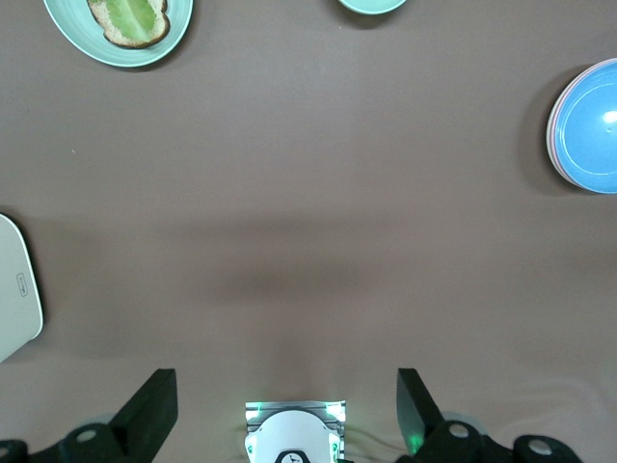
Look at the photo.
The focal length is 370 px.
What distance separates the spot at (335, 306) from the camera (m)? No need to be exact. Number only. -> 0.67
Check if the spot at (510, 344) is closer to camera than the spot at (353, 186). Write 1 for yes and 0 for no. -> 0
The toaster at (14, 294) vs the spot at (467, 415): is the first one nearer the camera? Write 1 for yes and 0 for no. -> 1
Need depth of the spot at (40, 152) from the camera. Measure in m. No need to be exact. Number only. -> 0.57
